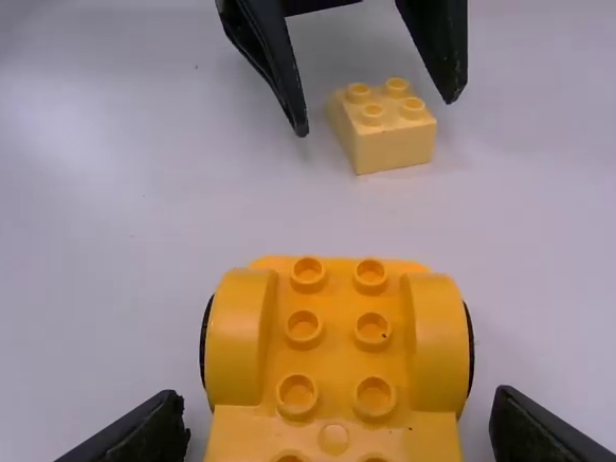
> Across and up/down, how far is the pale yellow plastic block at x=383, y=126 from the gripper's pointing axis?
0.7 inches to the right, then 1.9 inches up
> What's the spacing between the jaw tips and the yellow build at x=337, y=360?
0.6 inches
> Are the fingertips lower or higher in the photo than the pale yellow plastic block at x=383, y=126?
lower
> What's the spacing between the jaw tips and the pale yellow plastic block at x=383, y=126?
4.3 inches
